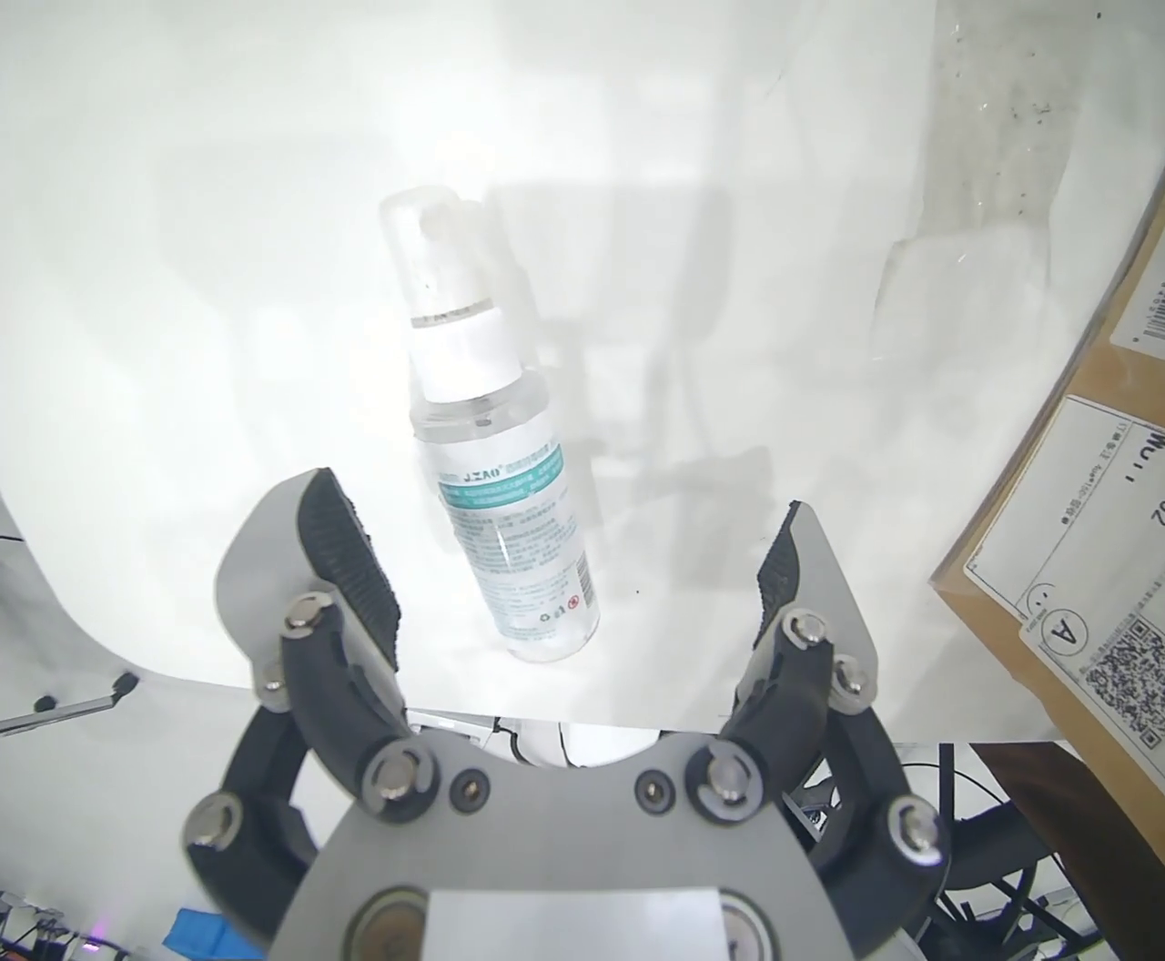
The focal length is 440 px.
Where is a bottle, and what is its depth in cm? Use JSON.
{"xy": [483, 429], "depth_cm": 11.3}
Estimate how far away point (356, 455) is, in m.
0.15
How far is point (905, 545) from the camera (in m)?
0.17
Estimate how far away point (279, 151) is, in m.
0.11
